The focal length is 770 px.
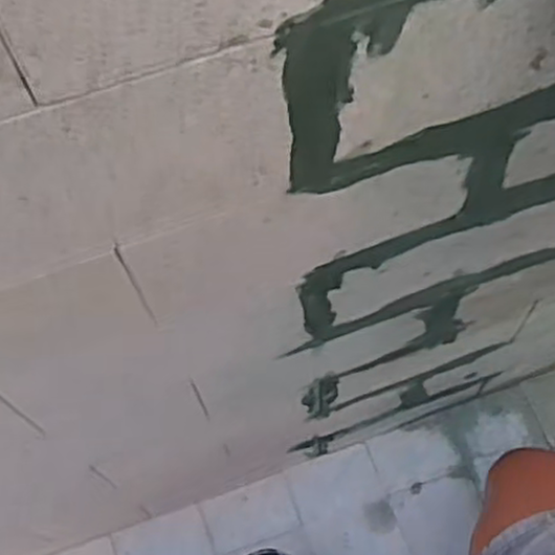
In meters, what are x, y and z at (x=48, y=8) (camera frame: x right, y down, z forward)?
(-0.067, -0.078, 0.242)

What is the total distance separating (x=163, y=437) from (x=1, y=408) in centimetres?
19.9

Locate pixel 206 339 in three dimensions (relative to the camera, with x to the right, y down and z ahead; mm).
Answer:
(-45, 41, 495)

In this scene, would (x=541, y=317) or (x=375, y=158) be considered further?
(x=541, y=317)

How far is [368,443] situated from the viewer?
2.870ft

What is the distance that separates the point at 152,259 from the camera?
1.261ft

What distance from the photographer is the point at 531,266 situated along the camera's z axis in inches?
22.93

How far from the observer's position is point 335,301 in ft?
1.670

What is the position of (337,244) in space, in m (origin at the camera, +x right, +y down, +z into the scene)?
(0.035, -0.018, 0.445)

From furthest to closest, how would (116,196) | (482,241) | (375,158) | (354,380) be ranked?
(354,380), (482,241), (375,158), (116,196)

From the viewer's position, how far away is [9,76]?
0.845 feet

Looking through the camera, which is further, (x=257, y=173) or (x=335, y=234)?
(x=335, y=234)

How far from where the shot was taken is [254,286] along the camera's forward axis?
0.456m

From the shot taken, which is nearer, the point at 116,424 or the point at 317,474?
the point at 116,424

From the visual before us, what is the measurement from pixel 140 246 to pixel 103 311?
0.057 meters

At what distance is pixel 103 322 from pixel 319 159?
5.90 inches

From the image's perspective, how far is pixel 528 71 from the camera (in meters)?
0.359

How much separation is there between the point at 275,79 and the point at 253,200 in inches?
3.08

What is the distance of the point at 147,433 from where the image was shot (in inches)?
24.09

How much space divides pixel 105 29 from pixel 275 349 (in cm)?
31.8

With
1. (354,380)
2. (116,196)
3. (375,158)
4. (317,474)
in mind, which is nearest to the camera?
(116,196)

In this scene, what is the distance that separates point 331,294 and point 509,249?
135 millimetres

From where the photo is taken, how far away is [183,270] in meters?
0.408
